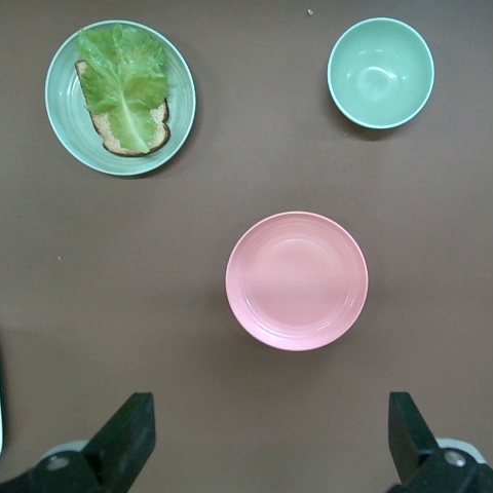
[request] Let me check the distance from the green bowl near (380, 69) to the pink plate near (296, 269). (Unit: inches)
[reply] 11.6 inches
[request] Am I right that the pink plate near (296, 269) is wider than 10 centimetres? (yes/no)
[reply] yes
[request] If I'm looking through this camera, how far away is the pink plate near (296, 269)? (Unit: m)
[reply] 0.576 metres
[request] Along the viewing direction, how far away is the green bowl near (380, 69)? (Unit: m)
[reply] 0.526 metres
